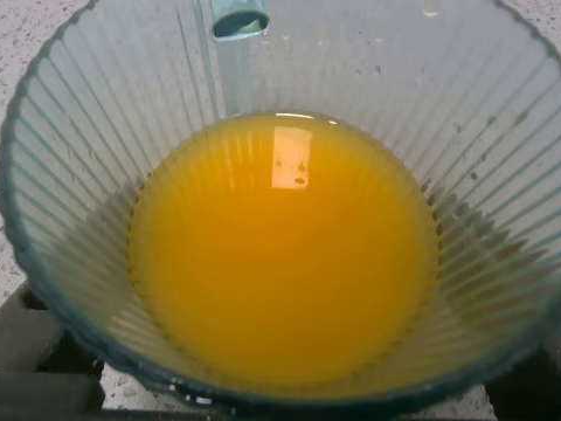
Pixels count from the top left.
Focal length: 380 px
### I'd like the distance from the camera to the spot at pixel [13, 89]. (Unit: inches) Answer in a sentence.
In camera coordinates, the spot at pixel [13, 89] has a depth of 7.8 inches.

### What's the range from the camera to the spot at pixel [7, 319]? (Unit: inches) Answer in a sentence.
From where the picture was taken, the spot at pixel [7, 319] is about 2.7 inches away.

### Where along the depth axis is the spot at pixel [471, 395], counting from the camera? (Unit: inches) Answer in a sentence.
Measured from the camera, the spot at pixel [471, 395] is 5.3 inches away.

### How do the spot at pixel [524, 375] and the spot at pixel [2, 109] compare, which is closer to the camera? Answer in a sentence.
Of the spot at pixel [524, 375] and the spot at pixel [2, 109], the shallower in depth is the spot at pixel [524, 375].

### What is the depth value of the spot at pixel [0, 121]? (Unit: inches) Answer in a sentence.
The photo places the spot at pixel [0, 121] at a depth of 7.4 inches.

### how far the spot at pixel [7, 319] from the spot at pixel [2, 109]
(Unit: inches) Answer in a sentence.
The estimated distance from the spot at pixel [2, 109] to the spot at pixel [7, 319] is 6.8 inches.

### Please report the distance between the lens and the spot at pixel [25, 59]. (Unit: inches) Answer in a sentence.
Looking through the camera, the spot at pixel [25, 59] is about 8.2 inches away.

